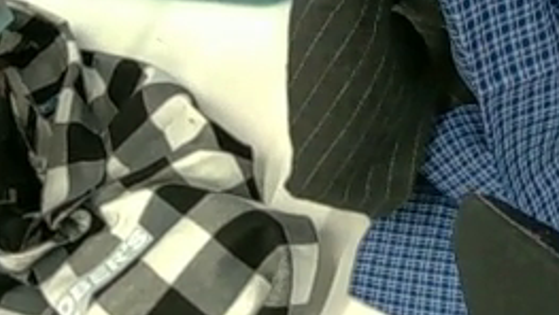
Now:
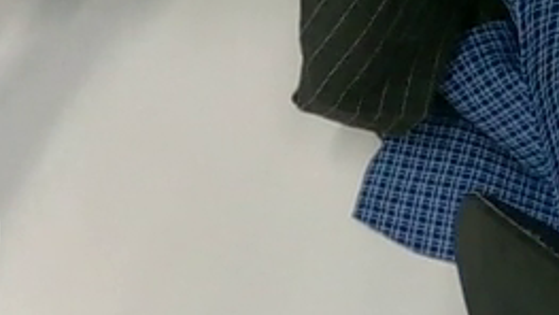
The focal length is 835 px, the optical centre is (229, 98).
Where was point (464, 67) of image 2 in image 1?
[441, 149]
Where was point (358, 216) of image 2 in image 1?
[352, 293]
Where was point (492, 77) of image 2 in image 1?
[467, 158]
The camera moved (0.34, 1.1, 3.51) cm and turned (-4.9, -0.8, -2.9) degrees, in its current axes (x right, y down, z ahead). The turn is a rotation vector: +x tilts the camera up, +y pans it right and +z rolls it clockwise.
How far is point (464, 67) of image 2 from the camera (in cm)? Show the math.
Same point in image 1: (441, 149)
Lens distortion: small
Corrected for the turn = (441, 149) rotated by (4.9, 0.8, 2.9) degrees = (452, 89)
Shift in y = 89 - 67 = 22 px
Pixels from centre = 89 - 98 = -9 px
Depth = (focal length * move down - pixels from centre * move ahead) / shift = (835 * 1.1 - (-9) * 3.51) / 22 = (918.5 - (-31.59)) / 22 = 950.09 / 22 = 43.2 cm
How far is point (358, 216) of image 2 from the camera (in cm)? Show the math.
Same point in image 1: (352, 293)
Lens distortion: small
Corrected for the turn = (352, 293) rotated by (4.9, 0.8, 2.9) degrees = (354, 225)
Shift in y = 225 - 216 = 9 px, too small to triangulate
Depth ~ 48.1 cm
